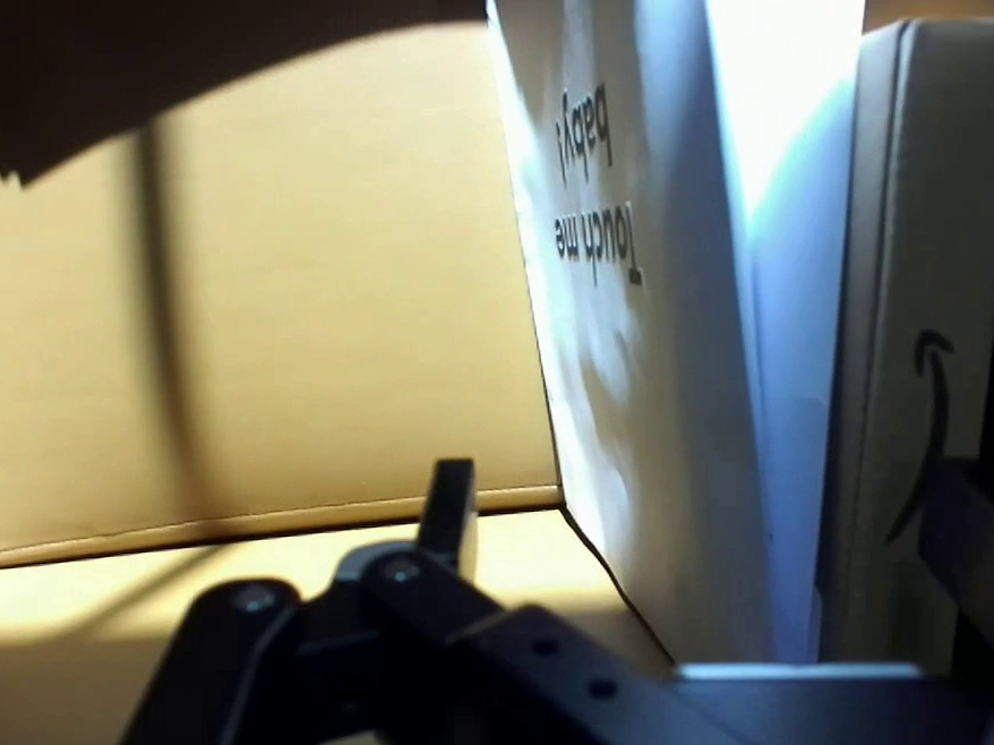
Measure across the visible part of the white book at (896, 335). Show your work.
Physical span ≈ 2.9 cm
Edges: (843, 330), (990, 346)
Span in pixels = √((990 − 843)² + (346 − 330)²) = 148 px
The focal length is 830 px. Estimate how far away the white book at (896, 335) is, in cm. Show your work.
Depth = focal length × physical span ÷ span in pixels = 830 × 2.9 ÷ 148 = 16.3 cm
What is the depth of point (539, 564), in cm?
36.8
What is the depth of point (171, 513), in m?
0.449
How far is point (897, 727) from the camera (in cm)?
8.8
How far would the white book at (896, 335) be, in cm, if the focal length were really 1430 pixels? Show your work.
Depth = focal length × physical span ÷ span in pixels = 1430 × 2.9 ÷ 148 = 28.0 cm
